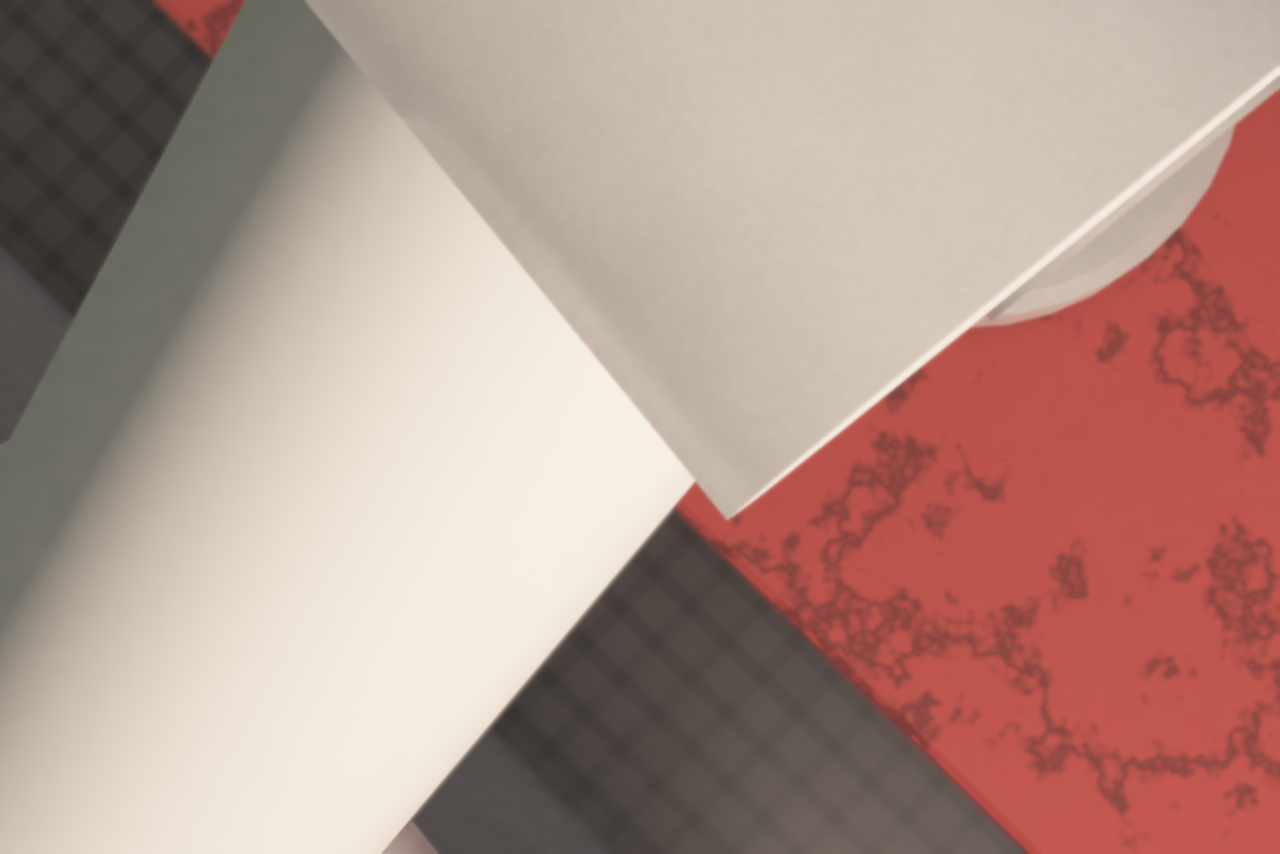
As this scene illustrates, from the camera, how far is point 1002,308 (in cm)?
64.1

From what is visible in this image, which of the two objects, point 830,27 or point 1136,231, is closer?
point 830,27

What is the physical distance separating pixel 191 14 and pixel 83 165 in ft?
2.90

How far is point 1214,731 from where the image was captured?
740 millimetres

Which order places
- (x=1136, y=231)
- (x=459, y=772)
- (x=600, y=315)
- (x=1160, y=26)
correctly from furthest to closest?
(x=459, y=772)
(x=1136, y=231)
(x=600, y=315)
(x=1160, y=26)

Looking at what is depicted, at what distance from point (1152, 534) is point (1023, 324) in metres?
0.06

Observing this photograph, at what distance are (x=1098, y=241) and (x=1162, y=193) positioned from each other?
0.059ft

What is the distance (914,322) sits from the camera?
263mm

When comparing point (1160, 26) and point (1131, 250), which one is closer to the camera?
point (1160, 26)

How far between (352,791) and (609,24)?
5.86 inches

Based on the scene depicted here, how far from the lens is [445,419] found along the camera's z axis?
32.5cm

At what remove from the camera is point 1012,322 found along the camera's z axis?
0.74 meters

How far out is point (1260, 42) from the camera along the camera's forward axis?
25.7cm

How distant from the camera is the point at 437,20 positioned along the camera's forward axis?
279 mm

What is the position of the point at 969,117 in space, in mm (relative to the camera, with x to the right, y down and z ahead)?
(27, -25, 257)

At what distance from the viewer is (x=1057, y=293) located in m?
0.71

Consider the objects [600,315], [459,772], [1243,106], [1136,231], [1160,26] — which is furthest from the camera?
[459,772]

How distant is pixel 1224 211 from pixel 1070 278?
58 millimetres

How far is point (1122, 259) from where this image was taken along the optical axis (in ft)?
2.34

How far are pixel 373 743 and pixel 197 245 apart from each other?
0.240ft

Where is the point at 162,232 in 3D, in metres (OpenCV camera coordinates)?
(-0.052, -0.021, 0.344)

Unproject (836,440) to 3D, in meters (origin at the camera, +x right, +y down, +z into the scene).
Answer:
(0.046, 0.003, 0.744)
